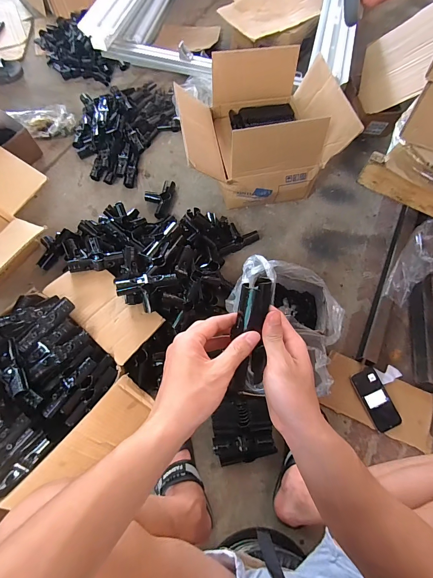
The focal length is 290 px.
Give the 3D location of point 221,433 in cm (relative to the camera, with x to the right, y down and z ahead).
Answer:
(1.2, 32.2, 65.1)

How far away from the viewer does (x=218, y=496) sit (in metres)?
0.646

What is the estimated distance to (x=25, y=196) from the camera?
2.546ft

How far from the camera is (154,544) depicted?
0.349m

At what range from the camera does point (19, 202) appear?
0.769 metres

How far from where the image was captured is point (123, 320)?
2.156 feet

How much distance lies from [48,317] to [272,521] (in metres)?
0.650

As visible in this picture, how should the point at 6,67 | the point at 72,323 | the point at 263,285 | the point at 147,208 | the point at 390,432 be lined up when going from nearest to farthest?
1. the point at 263,285
2. the point at 72,323
3. the point at 390,432
4. the point at 147,208
5. the point at 6,67

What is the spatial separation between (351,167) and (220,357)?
1.038 m

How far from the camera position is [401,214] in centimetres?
97.4

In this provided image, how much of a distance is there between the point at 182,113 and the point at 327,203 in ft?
1.780

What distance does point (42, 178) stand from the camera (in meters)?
0.780

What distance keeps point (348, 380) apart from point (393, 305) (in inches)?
10.18

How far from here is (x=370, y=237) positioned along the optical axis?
927mm

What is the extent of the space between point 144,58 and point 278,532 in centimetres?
147.5

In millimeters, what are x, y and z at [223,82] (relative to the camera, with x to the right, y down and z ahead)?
(21, -644, 909)

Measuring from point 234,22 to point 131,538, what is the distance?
61.90 inches

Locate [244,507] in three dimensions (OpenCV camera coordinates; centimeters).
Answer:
(6.2, 47.8, 64.0)

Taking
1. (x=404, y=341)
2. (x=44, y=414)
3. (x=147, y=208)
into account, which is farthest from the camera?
(x=147, y=208)

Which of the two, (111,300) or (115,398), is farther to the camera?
(111,300)

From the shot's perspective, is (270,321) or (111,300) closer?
(270,321)

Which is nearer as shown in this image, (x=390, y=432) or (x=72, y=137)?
(x=390, y=432)

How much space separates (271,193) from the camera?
0.893m
